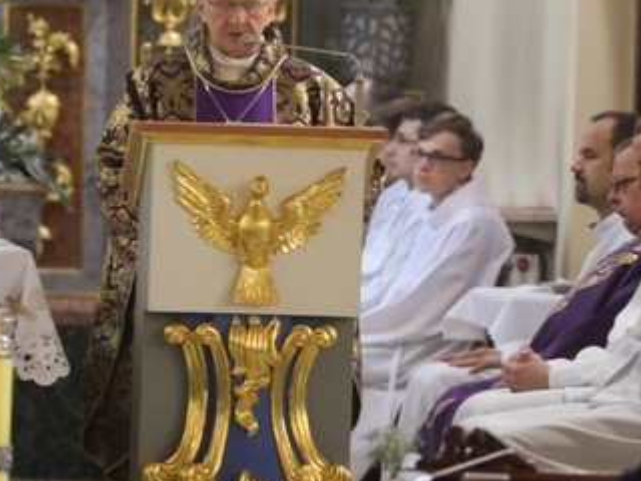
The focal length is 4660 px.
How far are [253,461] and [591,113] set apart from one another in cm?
691

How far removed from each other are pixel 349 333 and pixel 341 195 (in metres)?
0.41

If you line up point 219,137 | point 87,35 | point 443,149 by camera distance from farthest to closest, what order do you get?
point 87,35
point 443,149
point 219,137

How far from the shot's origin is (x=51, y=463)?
18193 millimetres

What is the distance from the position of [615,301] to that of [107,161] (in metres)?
2.18

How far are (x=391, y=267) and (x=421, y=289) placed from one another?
0.91 m

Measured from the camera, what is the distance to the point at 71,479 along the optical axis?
59.4 feet

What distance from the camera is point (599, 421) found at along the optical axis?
451 inches

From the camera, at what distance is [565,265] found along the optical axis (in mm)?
16977

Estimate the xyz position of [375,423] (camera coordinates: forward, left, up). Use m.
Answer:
(15.70, -0.19, -0.62)

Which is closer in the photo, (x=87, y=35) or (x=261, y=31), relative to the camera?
(x=261, y=31)

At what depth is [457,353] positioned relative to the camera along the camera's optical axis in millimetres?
14837

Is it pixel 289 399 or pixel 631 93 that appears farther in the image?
pixel 631 93

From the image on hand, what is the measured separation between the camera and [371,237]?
17.9 metres

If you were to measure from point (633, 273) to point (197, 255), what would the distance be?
3036mm

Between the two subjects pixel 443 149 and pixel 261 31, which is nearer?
pixel 261 31

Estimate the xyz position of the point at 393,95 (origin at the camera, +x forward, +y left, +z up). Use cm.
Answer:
(1888, -30, 59)

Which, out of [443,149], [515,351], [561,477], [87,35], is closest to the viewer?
[561,477]

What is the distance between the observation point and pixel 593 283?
13201 mm

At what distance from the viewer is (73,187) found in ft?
64.8

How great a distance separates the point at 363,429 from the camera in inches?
625

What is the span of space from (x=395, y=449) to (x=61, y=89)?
12587 millimetres

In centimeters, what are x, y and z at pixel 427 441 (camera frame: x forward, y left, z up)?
(1332, -31, -57)
